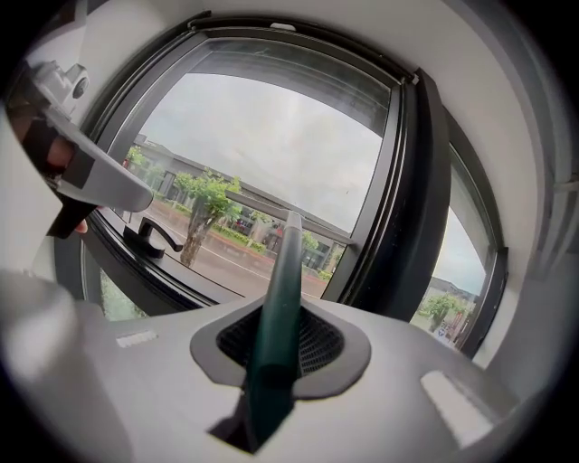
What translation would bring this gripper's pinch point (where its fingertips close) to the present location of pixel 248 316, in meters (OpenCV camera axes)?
(-0.017, 0.001, -0.033)

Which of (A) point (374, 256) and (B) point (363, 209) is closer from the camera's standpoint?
(A) point (374, 256)

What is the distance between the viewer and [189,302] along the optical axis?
170 millimetres

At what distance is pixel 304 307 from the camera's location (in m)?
0.078

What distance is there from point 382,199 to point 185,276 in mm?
377

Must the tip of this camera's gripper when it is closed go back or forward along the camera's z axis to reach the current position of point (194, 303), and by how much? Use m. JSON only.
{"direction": "forward", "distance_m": 0.065}

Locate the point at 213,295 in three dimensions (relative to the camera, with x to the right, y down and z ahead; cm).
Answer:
(-12.6, 11.6, 20.3)

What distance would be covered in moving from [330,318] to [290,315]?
0.079 feet

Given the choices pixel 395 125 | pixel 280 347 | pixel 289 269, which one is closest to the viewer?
pixel 280 347

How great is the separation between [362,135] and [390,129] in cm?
9.9

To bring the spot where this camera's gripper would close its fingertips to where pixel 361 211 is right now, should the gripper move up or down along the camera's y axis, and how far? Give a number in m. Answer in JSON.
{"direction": "up", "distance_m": 0.087}

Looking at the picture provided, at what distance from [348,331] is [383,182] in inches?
10.48

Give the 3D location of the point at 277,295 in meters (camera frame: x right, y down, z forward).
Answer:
(-0.007, 0.046, 0.087)

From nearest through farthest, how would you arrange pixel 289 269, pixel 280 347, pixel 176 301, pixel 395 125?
pixel 280 347 < pixel 289 269 < pixel 176 301 < pixel 395 125

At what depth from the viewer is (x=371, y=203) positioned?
0.235m

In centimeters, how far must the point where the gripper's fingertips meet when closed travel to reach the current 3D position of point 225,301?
15.6

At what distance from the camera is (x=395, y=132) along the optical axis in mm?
217

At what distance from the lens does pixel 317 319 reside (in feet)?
0.219

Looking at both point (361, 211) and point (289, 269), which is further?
point (361, 211)

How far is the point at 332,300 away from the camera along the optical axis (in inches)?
8.57

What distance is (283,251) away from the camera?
11.8 cm

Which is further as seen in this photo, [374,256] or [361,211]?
[361,211]

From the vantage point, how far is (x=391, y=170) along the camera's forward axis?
20.6cm

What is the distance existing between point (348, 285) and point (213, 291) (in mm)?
233

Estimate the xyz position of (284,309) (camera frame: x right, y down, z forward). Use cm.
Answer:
(-0.1, 5.0, 7.6)

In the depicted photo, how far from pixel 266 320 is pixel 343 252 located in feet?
0.742

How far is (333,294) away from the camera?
226 millimetres
